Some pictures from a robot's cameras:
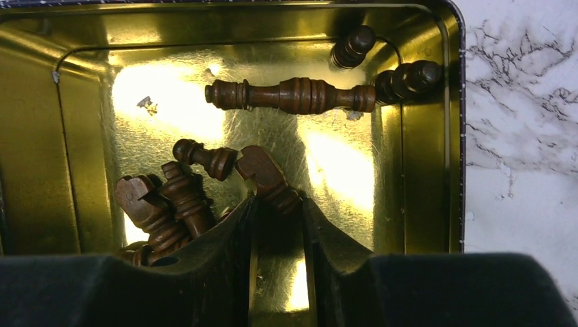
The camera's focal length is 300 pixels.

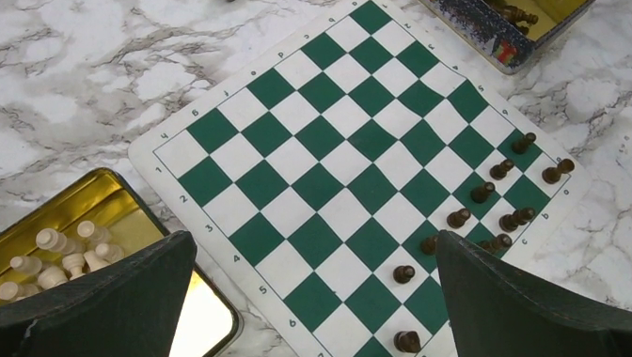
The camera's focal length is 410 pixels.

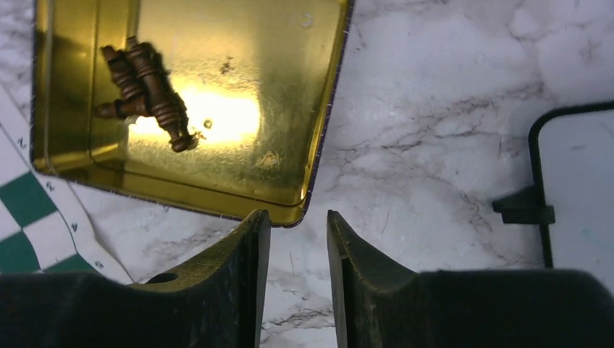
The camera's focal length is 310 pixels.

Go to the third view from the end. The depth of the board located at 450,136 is 114 mm.
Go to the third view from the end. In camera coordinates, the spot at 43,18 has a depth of 98 mm.
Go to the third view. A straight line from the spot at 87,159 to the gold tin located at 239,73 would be 128 mm long.
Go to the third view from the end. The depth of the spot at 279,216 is 149 mm.
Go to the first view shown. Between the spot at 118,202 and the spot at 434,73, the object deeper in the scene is the spot at 118,202.
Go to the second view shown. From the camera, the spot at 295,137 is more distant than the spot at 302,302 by 57 mm.
